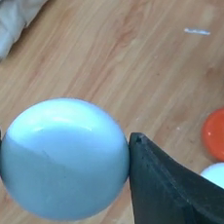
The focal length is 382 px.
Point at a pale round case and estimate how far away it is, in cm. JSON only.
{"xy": [63, 159], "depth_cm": 13.2}
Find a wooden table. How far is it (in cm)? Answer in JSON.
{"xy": [157, 27], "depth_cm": 41.1}
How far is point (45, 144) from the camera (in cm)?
13.1
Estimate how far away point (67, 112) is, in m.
0.13
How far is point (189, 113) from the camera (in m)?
0.36
